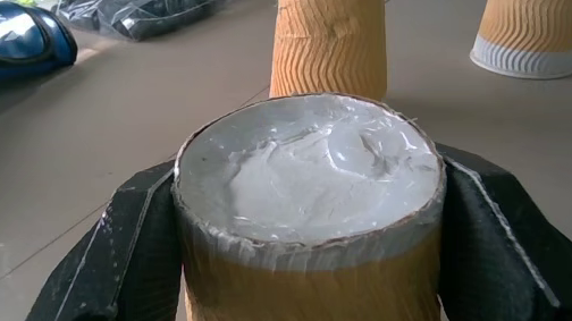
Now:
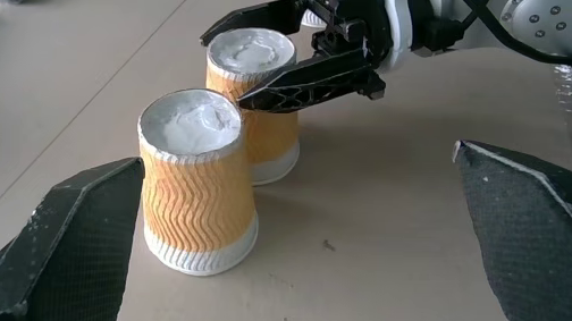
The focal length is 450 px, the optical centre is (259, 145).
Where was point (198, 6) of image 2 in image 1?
hidden
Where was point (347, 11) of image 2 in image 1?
out of view
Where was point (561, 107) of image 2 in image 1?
out of view
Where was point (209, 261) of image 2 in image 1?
out of view
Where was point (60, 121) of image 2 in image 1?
[137, 169]
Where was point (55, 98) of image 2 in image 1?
[141, 139]
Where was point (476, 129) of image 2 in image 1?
out of view
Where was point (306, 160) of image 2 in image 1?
hidden
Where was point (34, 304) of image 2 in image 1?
on the gripper
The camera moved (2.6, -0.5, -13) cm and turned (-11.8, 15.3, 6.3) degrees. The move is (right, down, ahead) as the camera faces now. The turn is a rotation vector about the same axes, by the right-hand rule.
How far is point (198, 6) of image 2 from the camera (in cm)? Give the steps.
Same point in image 1: hidden, so can't triangulate
Depth by eye: about 47.9 cm
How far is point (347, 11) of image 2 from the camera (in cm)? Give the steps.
Same point in image 1: out of view, so can't triangulate
Depth by eye: about 24.8 cm
